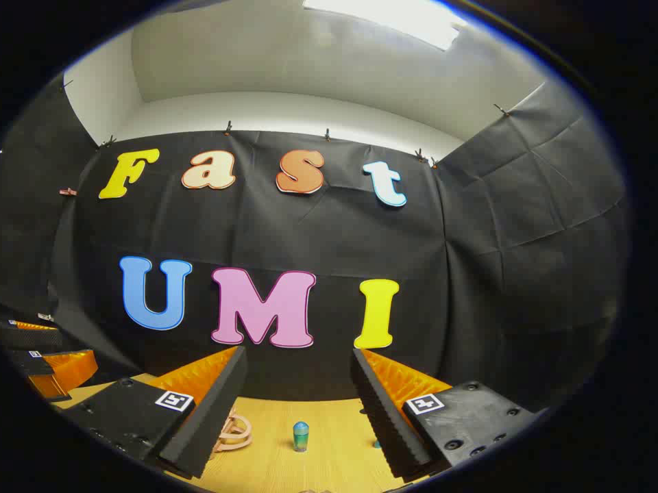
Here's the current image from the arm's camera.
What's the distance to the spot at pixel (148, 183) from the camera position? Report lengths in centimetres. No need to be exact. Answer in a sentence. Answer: The camera sees the spot at pixel (148, 183) at a depth of 67 centimeters.
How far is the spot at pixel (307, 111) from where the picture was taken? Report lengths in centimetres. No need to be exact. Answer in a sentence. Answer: The distance between the lens and the spot at pixel (307, 111) is 207 centimeters.
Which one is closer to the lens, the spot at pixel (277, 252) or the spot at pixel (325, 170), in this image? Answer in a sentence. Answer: When the spot at pixel (277, 252) and the spot at pixel (325, 170) are compared by distance to the camera, the closer is the spot at pixel (277, 252).
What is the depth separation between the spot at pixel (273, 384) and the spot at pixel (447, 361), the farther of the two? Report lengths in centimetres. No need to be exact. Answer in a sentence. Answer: In this image, the spot at pixel (447, 361) is behind the spot at pixel (273, 384) by roughly 10 centimeters.
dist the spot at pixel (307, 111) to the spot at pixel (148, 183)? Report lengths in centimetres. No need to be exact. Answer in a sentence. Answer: The spot at pixel (307, 111) and the spot at pixel (148, 183) sit about 209 centimeters from each other.
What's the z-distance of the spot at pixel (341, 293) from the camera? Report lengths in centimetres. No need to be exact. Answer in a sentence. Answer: The camera sees the spot at pixel (341, 293) at a depth of 76 centimeters.
